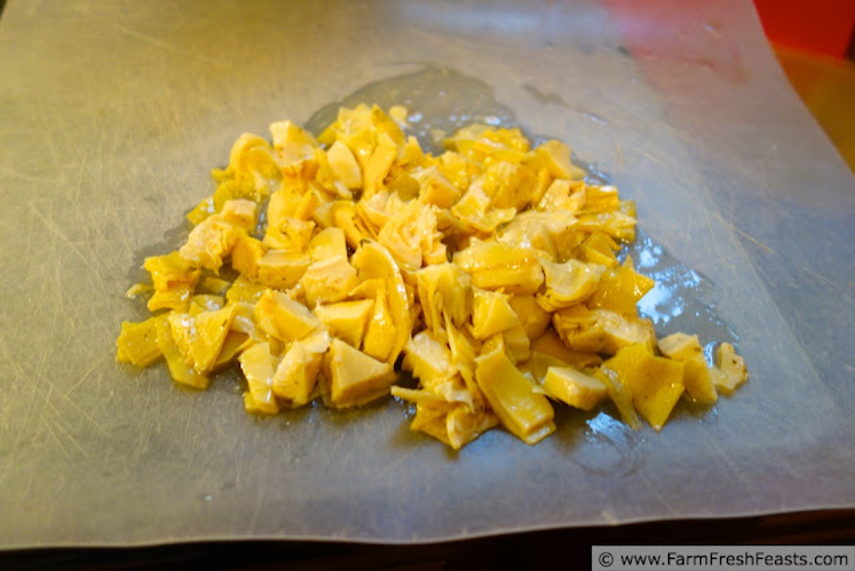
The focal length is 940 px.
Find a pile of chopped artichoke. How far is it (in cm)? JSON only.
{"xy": [417, 286], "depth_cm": 31.7}
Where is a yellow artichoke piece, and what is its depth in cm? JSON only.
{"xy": [393, 290], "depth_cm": 31.5}
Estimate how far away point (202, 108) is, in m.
0.413
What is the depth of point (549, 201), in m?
0.364
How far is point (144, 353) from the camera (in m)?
0.306
